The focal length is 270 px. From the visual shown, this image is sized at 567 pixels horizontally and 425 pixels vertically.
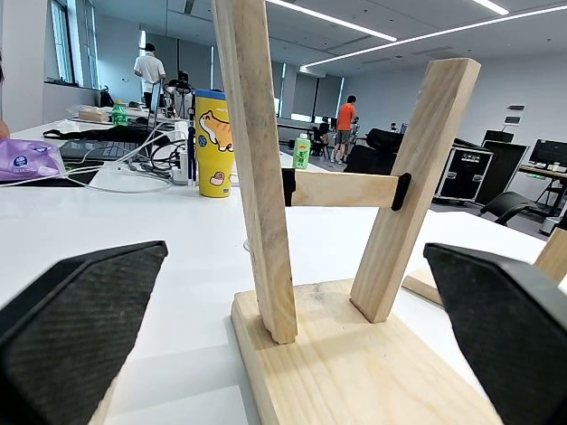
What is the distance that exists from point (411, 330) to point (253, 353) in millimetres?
134

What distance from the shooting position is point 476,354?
6.5 centimetres

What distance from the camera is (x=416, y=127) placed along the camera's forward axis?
0.746 ft

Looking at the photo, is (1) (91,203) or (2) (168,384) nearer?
(2) (168,384)

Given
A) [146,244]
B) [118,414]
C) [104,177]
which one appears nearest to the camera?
[146,244]

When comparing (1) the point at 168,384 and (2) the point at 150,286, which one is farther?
(1) the point at 168,384

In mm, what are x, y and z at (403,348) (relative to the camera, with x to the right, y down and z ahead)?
(93, 105, 202)

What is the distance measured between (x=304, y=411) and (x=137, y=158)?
2.946 feet

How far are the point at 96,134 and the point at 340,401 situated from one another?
1290 mm

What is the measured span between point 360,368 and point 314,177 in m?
0.134

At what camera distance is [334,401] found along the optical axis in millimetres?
155

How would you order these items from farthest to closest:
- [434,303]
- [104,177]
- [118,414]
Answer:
[104,177] > [434,303] > [118,414]

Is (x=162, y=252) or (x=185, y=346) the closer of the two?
(x=162, y=252)

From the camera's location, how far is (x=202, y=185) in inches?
24.19

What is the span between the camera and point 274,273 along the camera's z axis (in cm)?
17.6

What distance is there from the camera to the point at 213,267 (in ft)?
1.069

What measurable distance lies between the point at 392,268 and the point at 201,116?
0.489m

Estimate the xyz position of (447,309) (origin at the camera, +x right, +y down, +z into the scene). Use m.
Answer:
(0.048, 0.028, 0.077)

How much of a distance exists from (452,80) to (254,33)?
0.509 feet

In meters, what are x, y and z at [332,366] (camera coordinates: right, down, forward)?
(0.033, 0.105, 0.178)

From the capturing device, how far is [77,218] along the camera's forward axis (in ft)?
1.375

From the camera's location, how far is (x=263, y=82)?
0.148 metres

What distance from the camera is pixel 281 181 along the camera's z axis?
0.165 metres
